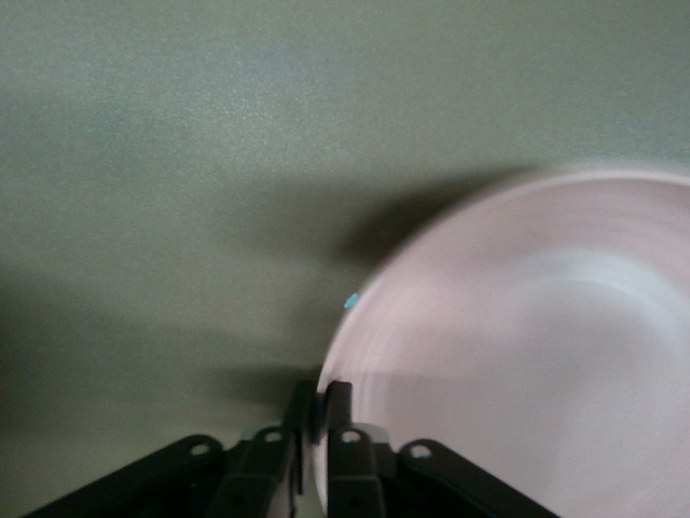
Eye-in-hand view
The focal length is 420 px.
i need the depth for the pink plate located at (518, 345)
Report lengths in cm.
about 17.2 cm
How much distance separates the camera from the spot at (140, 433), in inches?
about 7.1 in
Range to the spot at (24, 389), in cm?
about 17.5 cm
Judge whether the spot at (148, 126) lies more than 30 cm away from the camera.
no
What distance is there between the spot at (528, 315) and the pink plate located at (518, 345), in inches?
about 0.5 in
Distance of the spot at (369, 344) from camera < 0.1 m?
no
